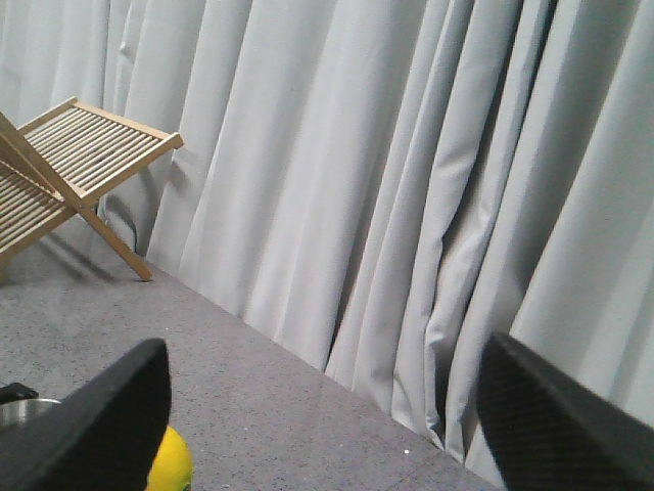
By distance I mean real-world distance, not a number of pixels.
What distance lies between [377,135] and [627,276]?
1.186 feet

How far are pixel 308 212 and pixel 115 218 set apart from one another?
510 millimetres

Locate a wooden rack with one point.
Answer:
[61,165]

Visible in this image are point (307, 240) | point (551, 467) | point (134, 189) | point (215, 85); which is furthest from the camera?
point (134, 189)

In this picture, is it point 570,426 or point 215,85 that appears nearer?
point 570,426

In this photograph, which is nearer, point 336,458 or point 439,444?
point 336,458

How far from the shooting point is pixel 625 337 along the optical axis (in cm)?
53.8

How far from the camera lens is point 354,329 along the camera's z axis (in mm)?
709

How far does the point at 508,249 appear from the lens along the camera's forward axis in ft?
1.852

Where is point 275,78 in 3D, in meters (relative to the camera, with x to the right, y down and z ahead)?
(-0.090, -0.252, 0.810)

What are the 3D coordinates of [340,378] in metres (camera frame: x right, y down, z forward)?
(0.014, 0.209, 0.726)

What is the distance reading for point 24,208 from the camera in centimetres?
80.4

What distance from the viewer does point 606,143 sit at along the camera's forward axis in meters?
0.514

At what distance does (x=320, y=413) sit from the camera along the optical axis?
63.3 cm

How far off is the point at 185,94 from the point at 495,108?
2.001 ft

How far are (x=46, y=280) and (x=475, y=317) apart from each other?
2.171 ft

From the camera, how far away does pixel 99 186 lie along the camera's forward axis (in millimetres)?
806

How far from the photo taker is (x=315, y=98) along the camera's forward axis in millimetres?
801
